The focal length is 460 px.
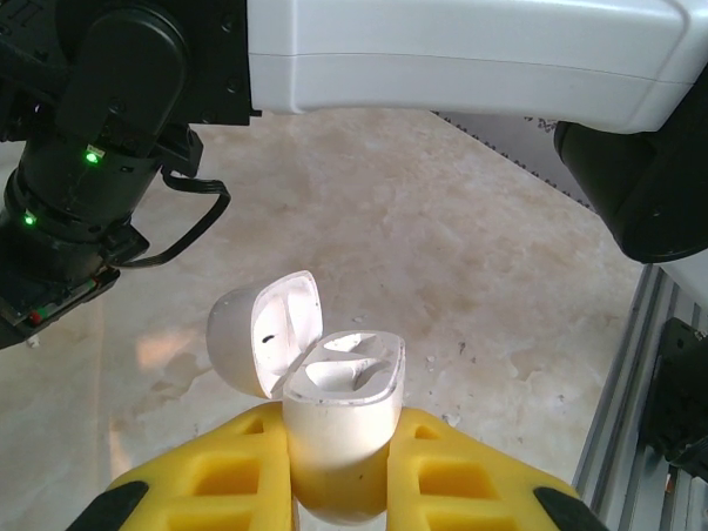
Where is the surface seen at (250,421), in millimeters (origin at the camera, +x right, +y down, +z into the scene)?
(-18, 27, 79)

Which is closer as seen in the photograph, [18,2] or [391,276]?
[18,2]

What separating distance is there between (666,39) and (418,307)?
30.8cm

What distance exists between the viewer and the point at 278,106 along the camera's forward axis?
0.180 m

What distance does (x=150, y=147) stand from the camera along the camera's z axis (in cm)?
18.3

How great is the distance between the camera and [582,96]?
19.3 centimetres

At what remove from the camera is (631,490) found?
0.383m

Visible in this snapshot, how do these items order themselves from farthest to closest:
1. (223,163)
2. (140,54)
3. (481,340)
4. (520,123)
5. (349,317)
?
(520,123) → (223,163) → (481,340) → (349,317) → (140,54)

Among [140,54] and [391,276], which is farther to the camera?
[391,276]

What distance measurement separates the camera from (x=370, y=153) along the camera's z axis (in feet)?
2.026

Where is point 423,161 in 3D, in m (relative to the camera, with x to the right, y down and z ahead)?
(0.095, -0.144, 0.643)

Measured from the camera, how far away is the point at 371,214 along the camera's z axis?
52.8cm

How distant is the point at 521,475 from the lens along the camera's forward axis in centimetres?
6.5

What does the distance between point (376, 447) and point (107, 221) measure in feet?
0.668

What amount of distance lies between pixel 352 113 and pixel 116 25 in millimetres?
561

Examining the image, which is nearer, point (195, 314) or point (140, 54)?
point (140, 54)

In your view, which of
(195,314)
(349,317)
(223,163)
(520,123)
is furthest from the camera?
(520,123)

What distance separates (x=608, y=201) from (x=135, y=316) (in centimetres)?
33.1

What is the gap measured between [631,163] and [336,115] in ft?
1.606

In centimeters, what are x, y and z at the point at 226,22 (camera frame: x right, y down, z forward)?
(-4.4, -8.3, 15.5)

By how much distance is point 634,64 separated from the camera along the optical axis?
0.183 m

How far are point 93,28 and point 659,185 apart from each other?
0.231 metres

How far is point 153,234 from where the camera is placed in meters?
0.415
